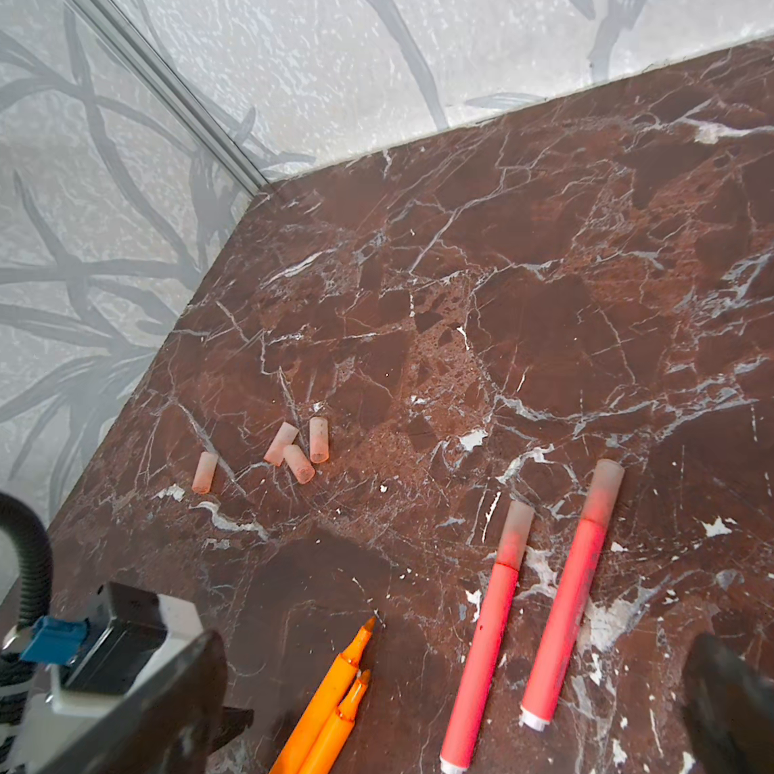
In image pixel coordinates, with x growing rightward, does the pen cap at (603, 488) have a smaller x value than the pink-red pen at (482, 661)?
no
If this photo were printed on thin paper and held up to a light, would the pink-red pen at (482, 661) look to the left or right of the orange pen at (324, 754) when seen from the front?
right
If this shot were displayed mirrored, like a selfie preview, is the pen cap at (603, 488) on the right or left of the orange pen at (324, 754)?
left
